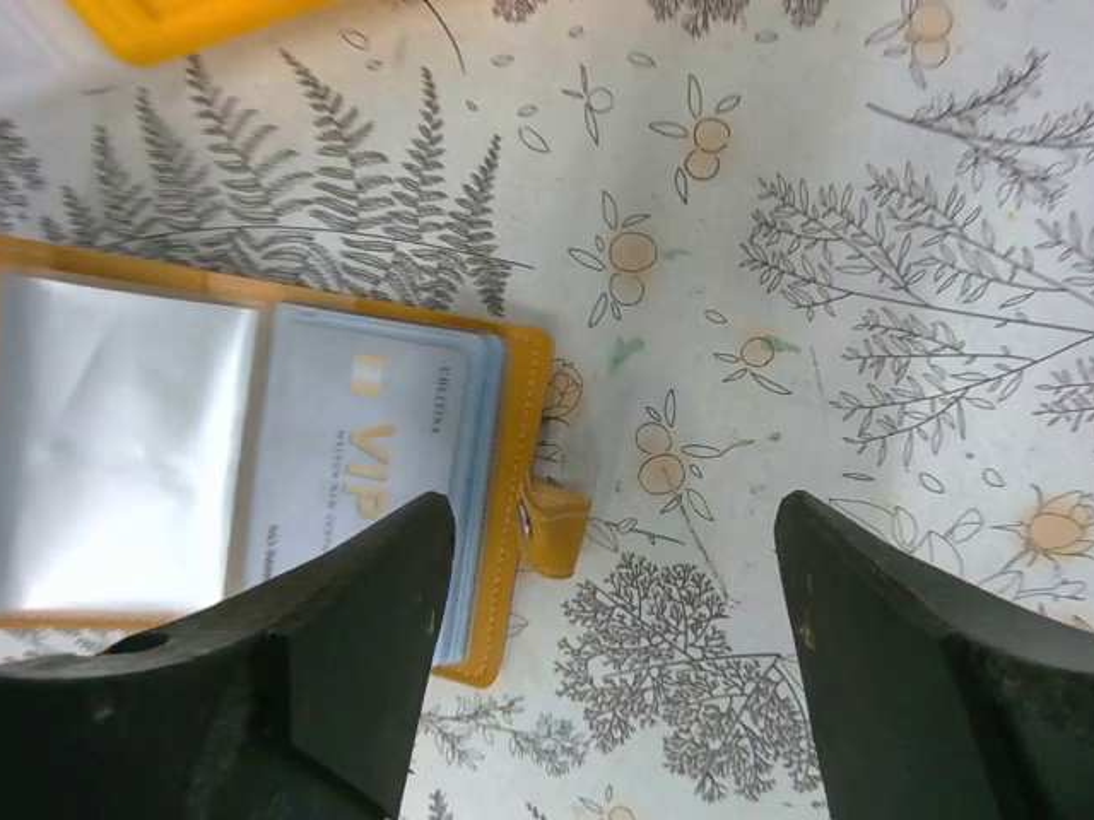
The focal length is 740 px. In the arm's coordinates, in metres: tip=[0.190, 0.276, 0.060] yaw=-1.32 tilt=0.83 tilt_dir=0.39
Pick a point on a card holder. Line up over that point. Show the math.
Card holder: at (537, 513)
Spot straight below the gripper: (646, 473)
Offset right in the picture ≈ -0.028 m
Offset up in the picture ≈ -0.008 m
Picture right, in the arm's axes = (cos(yaw), sin(yaw)) = (cos(-1.32), sin(-1.32)) = (0.248, -0.969)
Picture up, in the arm's axes = (-sin(yaw), cos(yaw)) = (0.969, 0.248)
Move = offset right * picture right + offset up * picture up = -0.028 * (0.248, -0.969) + (-0.008) * (0.969, 0.248) = (-0.015, 0.025) m
New position = tip + move = (0.190, 0.276) + (-0.015, 0.025) = (0.175, 0.301) m
Distance to move = sqrt((-0.015)^2 + 0.025^2) = 0.029 m
Lined up to begin with (within 0.02 m)? 0.029 >= 0.02, so no
